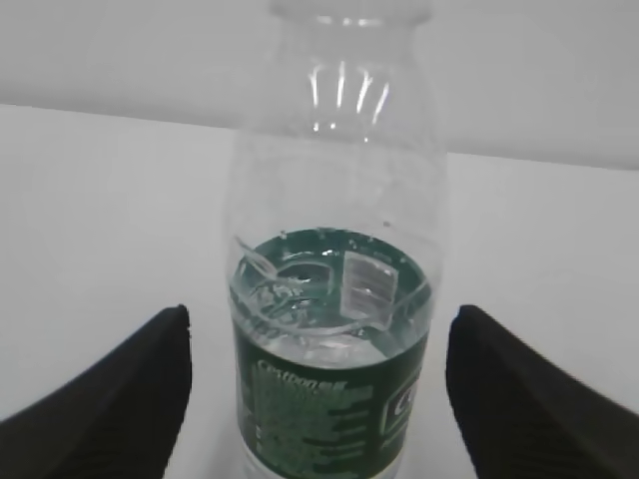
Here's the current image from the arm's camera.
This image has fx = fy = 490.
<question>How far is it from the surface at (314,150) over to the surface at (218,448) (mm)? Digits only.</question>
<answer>254</answer>
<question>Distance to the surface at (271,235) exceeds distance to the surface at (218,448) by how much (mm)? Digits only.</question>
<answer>112</answer>
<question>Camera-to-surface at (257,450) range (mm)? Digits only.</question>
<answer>152</answer>
